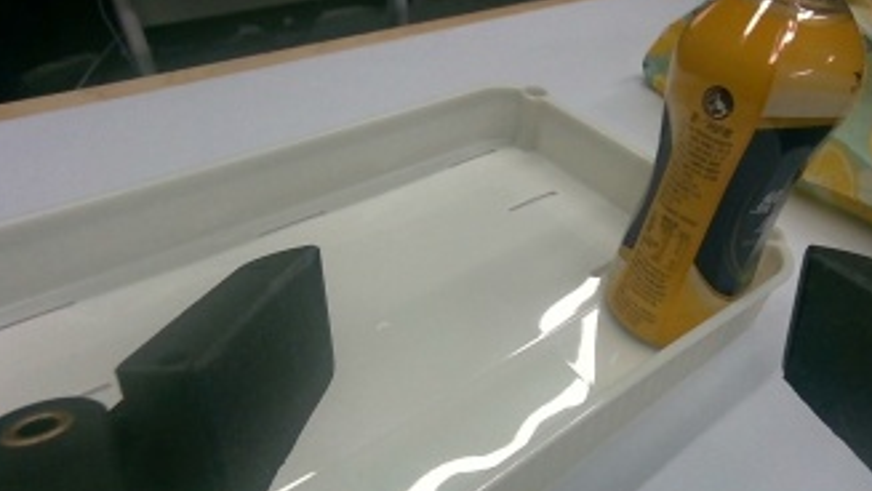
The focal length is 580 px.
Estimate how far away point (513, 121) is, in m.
0.36
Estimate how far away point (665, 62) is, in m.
0.44
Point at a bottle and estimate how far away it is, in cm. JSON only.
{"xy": [769, 60], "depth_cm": 17.4}
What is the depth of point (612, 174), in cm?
32.7
